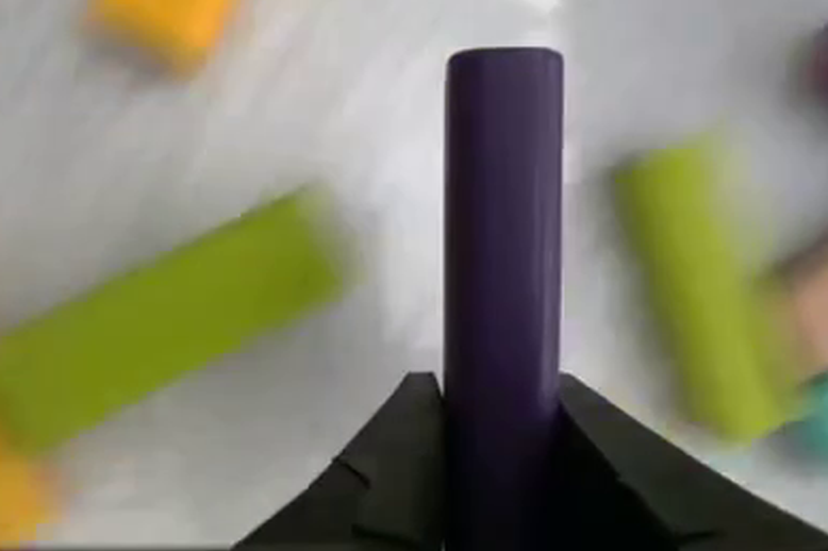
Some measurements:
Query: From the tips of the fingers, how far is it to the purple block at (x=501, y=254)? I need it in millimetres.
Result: About 34 mm
